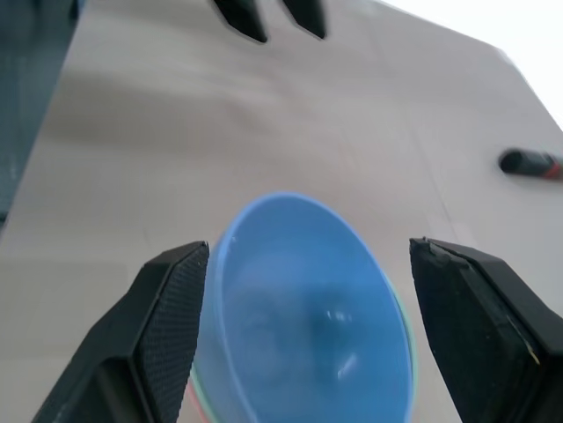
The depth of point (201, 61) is 13.2in.
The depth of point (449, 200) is 16.2in.
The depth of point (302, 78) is 15.4in.
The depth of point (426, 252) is 3.6in.
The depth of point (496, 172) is 19.3in.
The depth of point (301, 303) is 8.5in.
